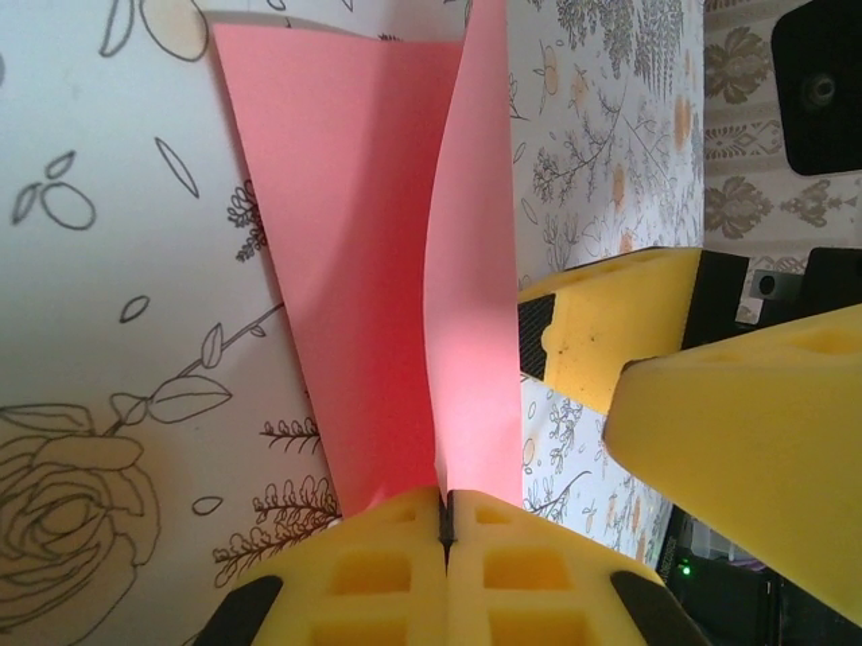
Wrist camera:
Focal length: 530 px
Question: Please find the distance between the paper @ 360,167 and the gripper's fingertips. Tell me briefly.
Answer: Measured from the fingertips, the paper @ 360,167 is 0.065 metres away.

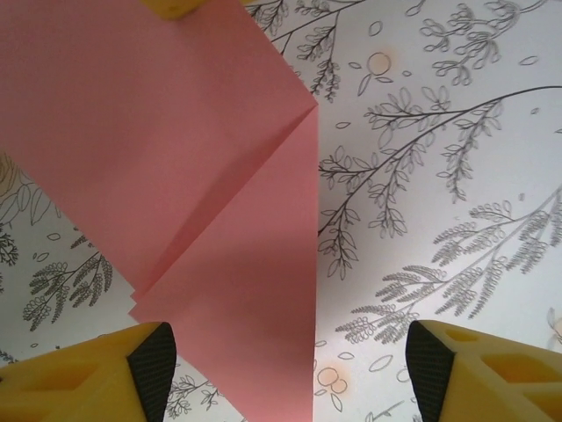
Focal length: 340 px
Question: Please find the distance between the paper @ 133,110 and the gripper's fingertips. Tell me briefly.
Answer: Measured from the fingertips, the paper @ 133,110 is 0.097 metres away.

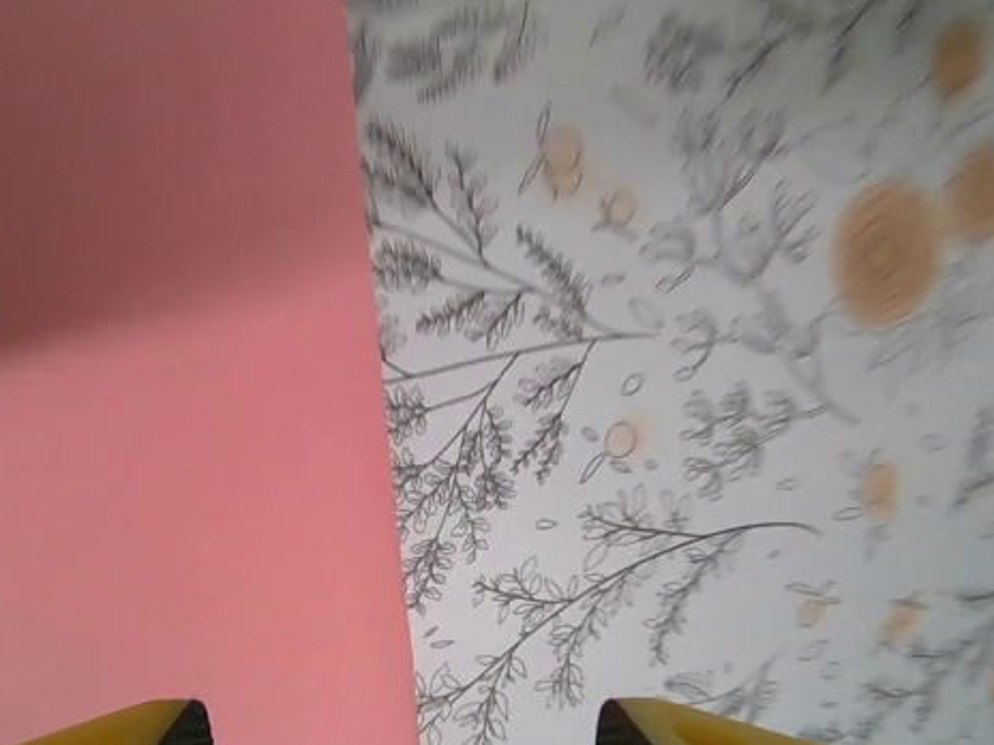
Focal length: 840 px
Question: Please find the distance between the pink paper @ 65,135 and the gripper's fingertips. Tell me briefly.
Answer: Measured from the fingertips, the pink paper @ 65,135 is 0.119 metres away.

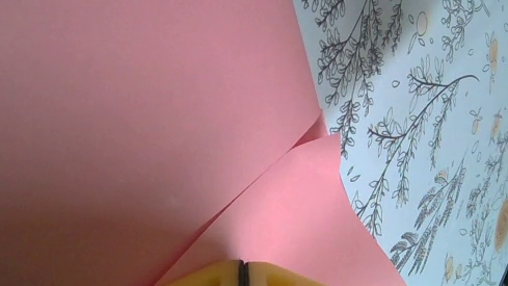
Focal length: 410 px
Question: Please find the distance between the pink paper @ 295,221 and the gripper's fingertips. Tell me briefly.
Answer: Measured from the fingertips, the pink paper @ 295,221 is 0.023 metres away.

